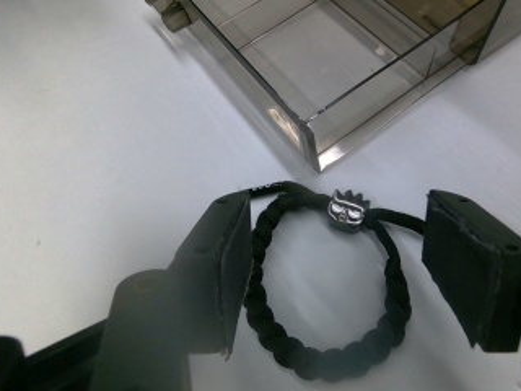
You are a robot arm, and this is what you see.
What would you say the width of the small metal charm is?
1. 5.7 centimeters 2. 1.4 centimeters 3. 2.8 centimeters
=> 2
